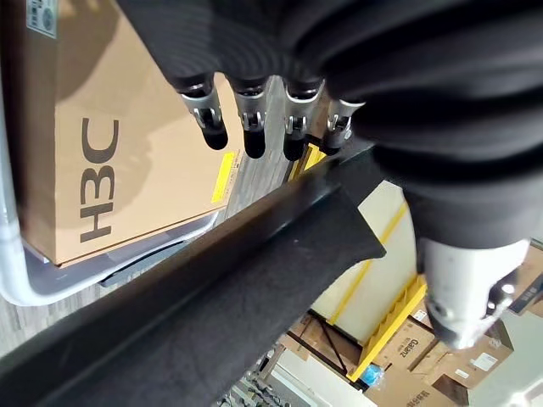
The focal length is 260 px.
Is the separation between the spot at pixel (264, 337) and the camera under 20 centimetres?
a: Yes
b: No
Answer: a
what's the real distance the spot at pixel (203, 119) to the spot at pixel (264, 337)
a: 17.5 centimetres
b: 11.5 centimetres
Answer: b
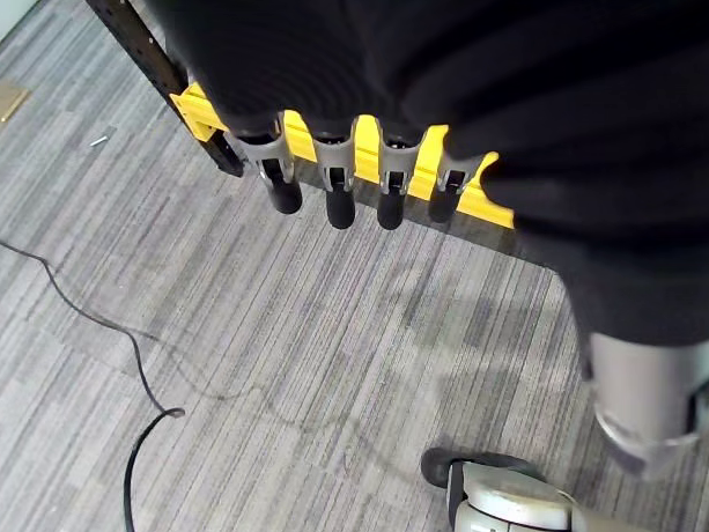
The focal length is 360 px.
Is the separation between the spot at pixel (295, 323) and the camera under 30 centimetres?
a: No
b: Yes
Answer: a
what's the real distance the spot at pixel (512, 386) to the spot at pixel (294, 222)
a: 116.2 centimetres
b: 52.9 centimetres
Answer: b
